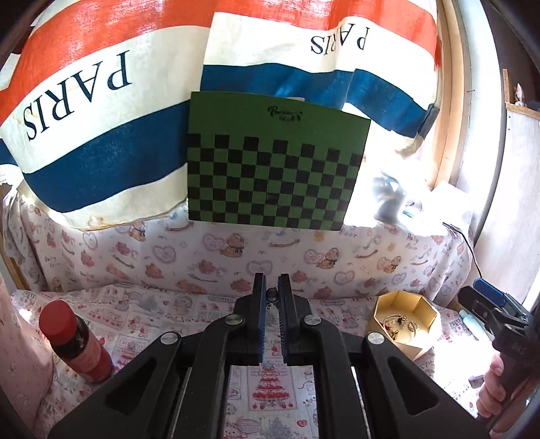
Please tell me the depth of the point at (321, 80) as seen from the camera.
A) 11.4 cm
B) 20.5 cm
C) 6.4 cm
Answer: B
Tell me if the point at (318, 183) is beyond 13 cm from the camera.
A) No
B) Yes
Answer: B
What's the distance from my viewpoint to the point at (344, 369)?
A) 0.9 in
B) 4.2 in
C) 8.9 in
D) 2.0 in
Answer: D
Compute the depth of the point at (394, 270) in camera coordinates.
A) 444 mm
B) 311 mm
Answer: B
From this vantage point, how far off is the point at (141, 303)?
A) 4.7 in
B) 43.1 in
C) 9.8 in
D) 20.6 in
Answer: C
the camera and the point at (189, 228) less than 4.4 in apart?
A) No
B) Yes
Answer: A
